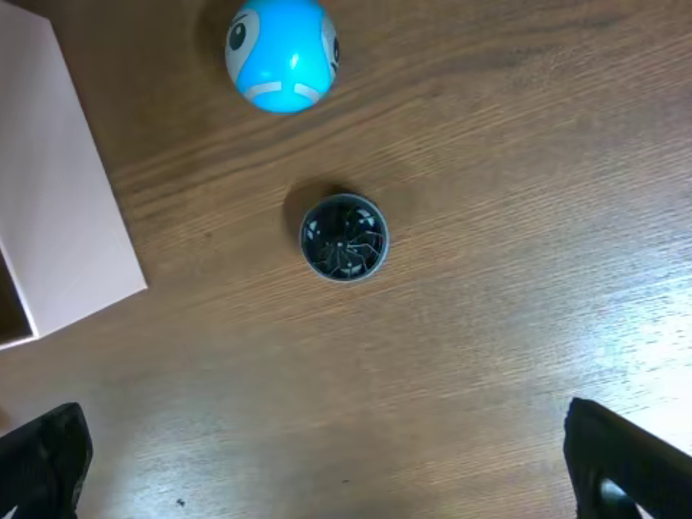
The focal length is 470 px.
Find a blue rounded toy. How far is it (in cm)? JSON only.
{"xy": [281, 38], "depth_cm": 22.3}
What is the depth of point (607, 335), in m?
0.278
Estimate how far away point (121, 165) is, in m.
0.315
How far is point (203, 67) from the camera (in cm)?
29.1
